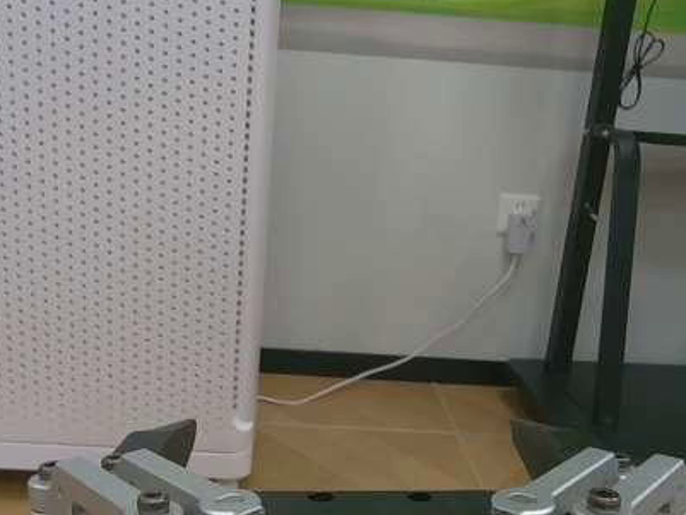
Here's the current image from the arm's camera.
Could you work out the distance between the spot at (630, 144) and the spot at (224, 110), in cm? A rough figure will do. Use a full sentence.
The distance of the spot at (630, 144) from the spot at (224, 110) is about 71 centimetres.

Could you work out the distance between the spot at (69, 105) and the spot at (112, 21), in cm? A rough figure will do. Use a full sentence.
The distance of the spot at (69, 105) from the spot at (112, 21) is about 12 centimetres.

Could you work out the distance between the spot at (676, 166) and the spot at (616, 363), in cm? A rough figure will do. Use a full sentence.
The distance of the spot at (676, 166) from the spot at (616, 363) is about 51 centimetres.

